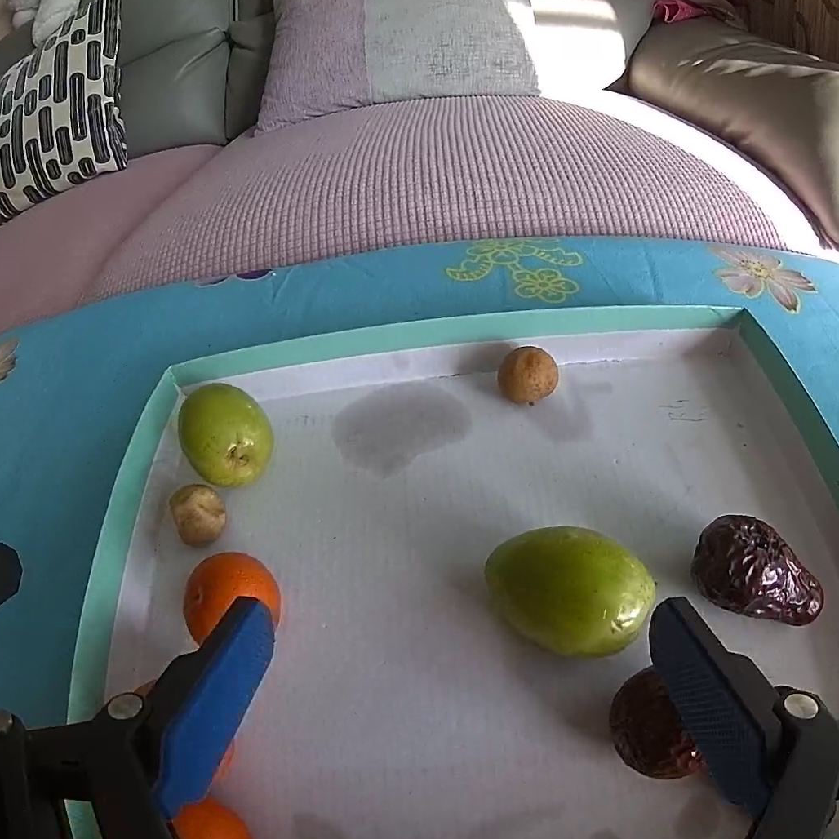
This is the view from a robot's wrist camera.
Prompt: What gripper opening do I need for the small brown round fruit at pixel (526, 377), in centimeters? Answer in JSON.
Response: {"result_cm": 2.7}

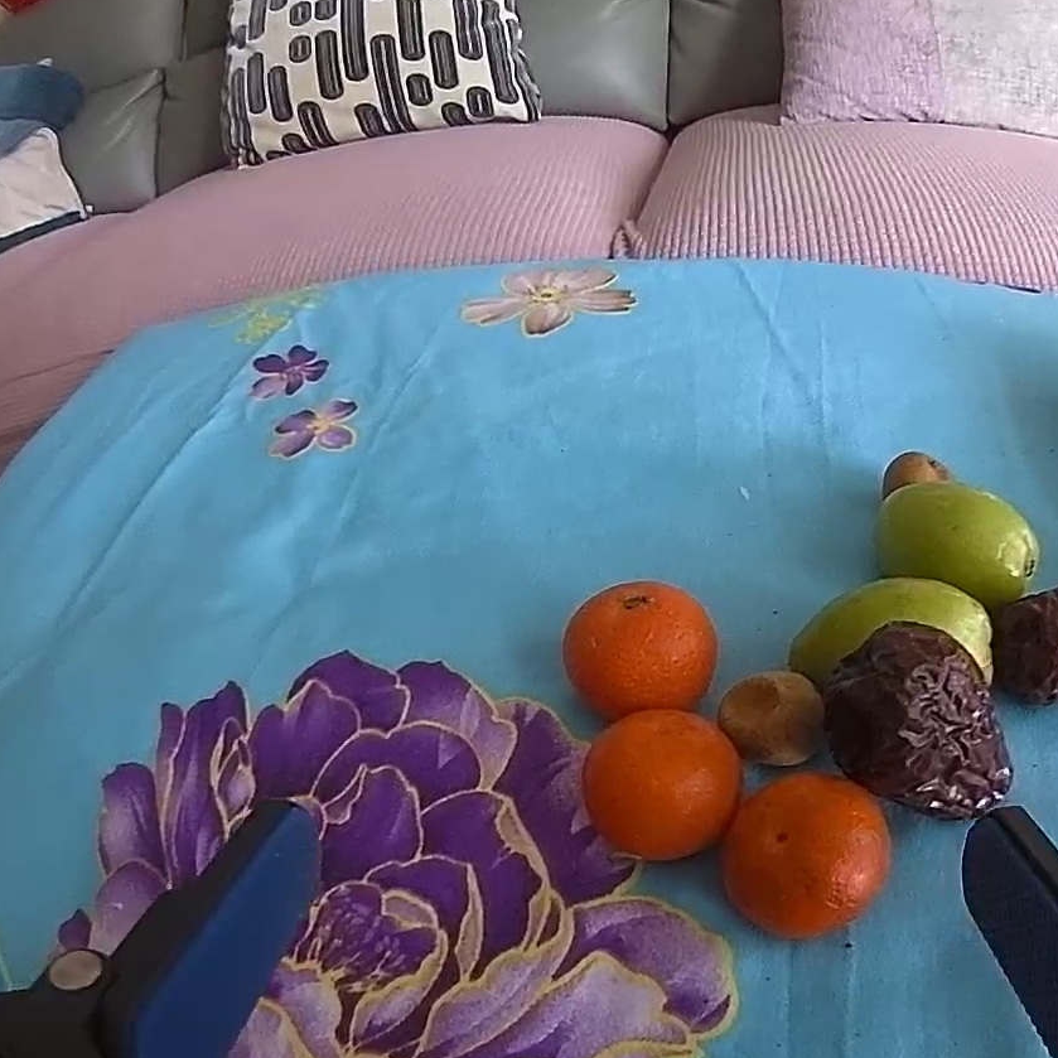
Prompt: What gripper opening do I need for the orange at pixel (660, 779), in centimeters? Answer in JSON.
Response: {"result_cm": 3.4}

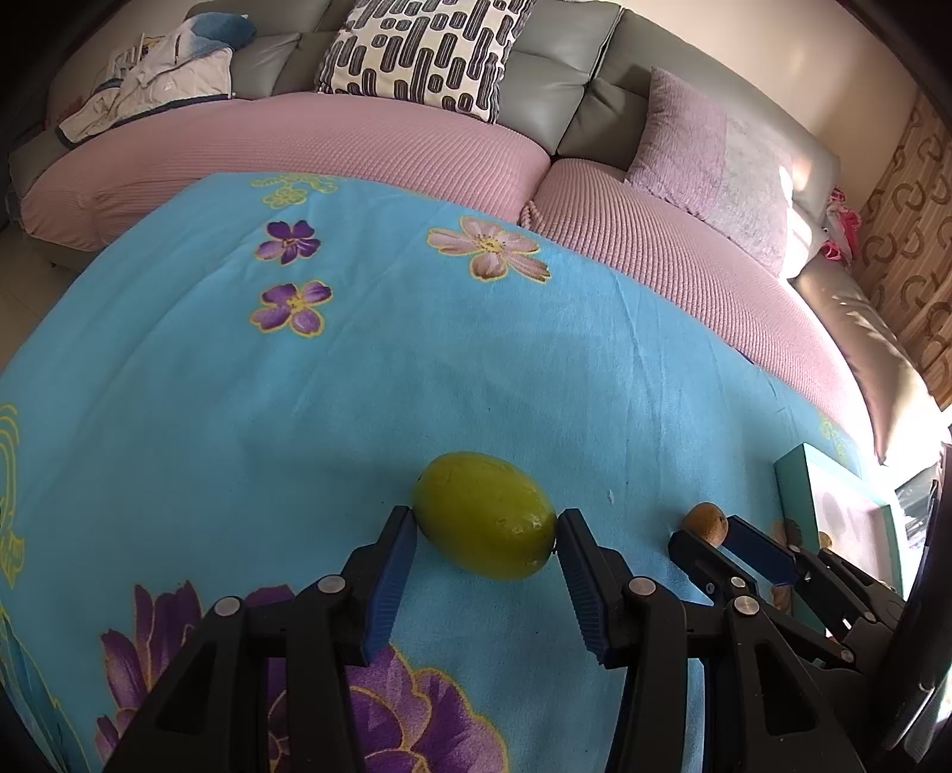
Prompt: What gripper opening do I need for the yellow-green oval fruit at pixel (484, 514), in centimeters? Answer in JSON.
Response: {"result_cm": 4.6}

